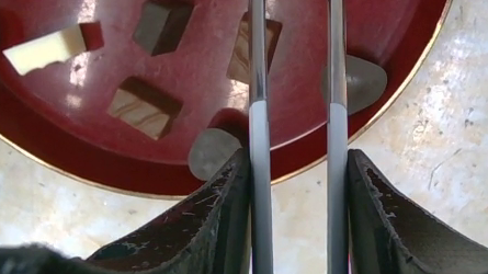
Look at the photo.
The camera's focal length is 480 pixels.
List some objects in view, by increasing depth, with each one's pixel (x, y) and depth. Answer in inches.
1. dark chocolate: [161, 26], 9.2 in
2. white chocolate: [59, 46], 9.8 in
3. brown square chocolate: [238, 69], 9.9 in
4. brown square chocolate: [146, 109], 10.2 in

